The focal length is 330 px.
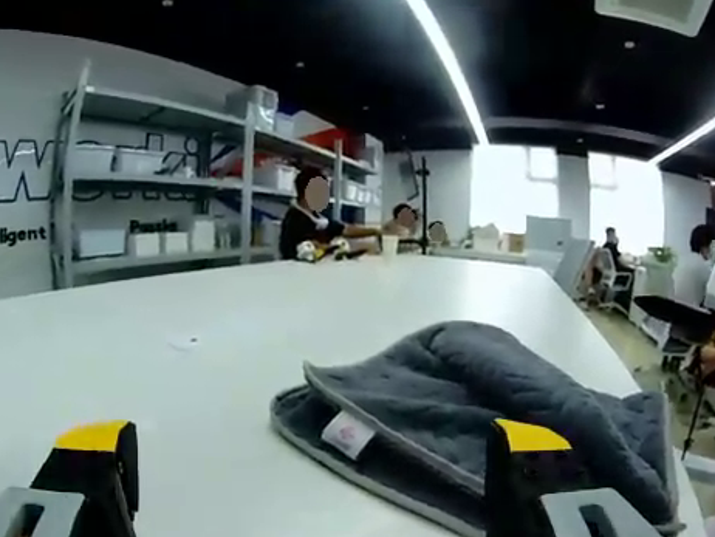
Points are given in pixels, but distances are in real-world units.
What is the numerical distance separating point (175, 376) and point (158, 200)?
2.680 metres

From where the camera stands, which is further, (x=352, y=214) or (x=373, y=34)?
(x=352, y=214)

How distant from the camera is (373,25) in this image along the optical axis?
8.040 feet

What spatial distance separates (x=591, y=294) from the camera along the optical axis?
14.074ft

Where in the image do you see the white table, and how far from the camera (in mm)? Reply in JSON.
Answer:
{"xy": [87, 361], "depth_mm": 281}

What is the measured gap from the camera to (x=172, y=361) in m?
0.329

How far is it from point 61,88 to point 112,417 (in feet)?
8.926

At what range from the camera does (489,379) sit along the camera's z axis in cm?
25.5

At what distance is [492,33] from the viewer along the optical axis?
2459 mm

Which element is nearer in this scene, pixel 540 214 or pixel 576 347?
pixel 576 347

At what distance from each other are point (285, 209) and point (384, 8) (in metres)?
2.518

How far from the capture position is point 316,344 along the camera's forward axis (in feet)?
1.437

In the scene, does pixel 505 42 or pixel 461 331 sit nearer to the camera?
pixel 461 331

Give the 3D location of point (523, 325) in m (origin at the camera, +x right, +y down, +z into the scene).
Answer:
(0.321, 0.103, 0.563)

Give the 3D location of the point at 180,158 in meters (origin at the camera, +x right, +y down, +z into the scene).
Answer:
(-1.561, -1.021, 2.537)

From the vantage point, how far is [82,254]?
1.601 metres

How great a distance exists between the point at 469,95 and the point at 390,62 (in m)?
0.957

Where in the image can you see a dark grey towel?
(474, 400)

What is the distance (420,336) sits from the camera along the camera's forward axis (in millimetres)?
379
